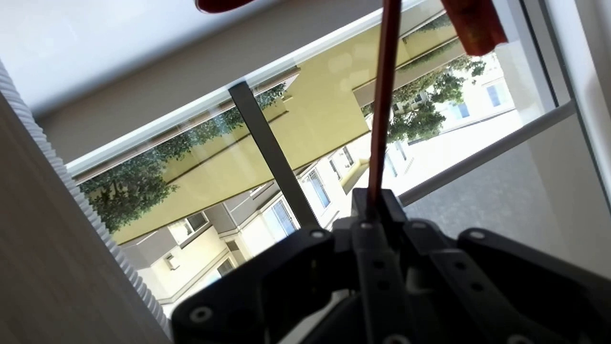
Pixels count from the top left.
Question: Distance from camera to the surface at (571, 80): does it exceed 90 inches?
[a] Yes
[b] No
Answer: [b] No

Question: The surface at (407, 226) to the surface at (487, 66), how far?
[a] 78.7 inches
[b] 128.0 inches
[c] 48.5 inches
Answer: [c] 48.5 inches

Question: Guess how far the surface at (457, 112) is from the lens.
[a] 45.8 inches
[b] 4.3 inches
[c] 20.8 inches
[d] 9.5 inches
Answer: [a] 45.8 inches

Question: Compute the depth of the surface at (433, 212) in camera coordinates.
[a] 39.1 inches
[b] 27.8 inches
Answer: [a] 39.1 inches

